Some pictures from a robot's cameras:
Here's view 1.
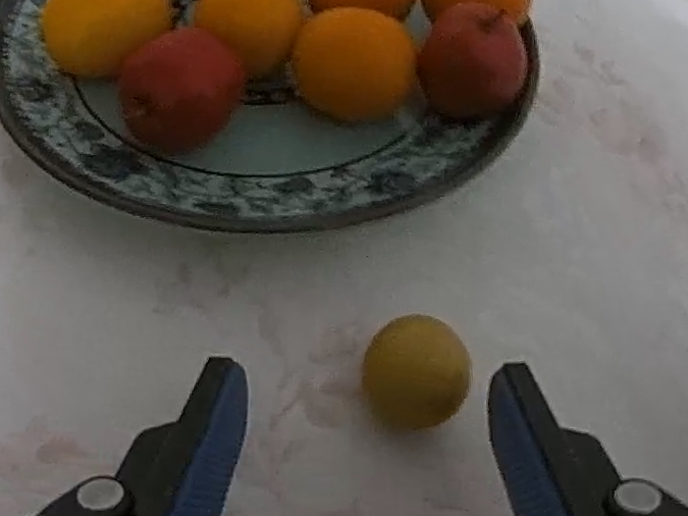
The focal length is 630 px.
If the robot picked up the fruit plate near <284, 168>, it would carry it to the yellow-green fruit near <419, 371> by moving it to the right in the frame.
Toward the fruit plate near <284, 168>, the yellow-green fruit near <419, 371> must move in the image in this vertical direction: up.
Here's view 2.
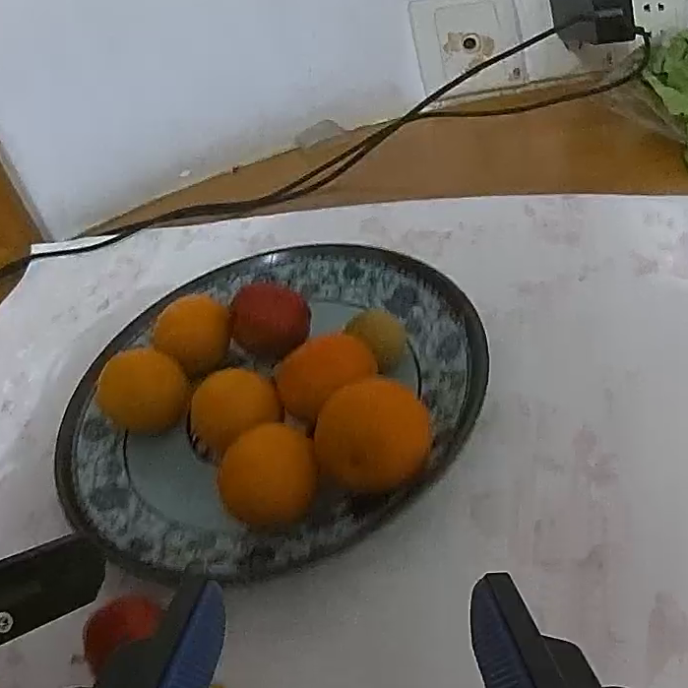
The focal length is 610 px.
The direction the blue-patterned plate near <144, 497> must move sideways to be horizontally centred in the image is right.
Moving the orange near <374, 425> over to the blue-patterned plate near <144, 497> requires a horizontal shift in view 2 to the left.
